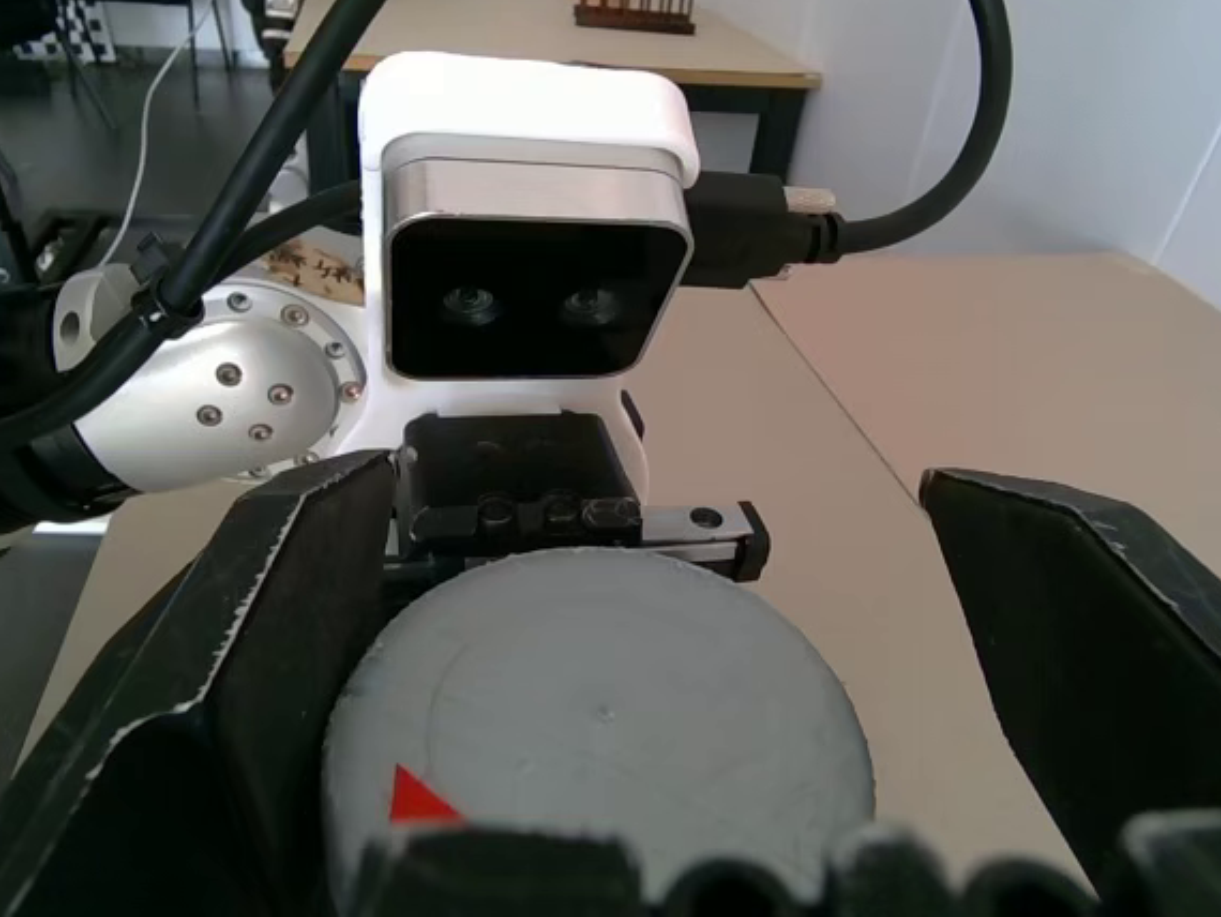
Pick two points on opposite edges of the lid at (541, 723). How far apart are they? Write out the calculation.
True size: about 4.9 cm
Endpoints: (330, 723), (857, 723)
Apparent size = 857 - 330 = 527 px
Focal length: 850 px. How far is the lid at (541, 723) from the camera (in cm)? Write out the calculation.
Depth = focal length * true size / apparent size = 850 * 4.9 / 527 = 7.9 cm
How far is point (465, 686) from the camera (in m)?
0.080
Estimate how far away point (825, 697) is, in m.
0.083
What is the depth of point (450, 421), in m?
0.148
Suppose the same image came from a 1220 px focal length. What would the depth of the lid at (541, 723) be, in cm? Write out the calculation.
Depth = focal length * true size / apparent size = 1220 * 4.9 / 527 = 11.3 cm
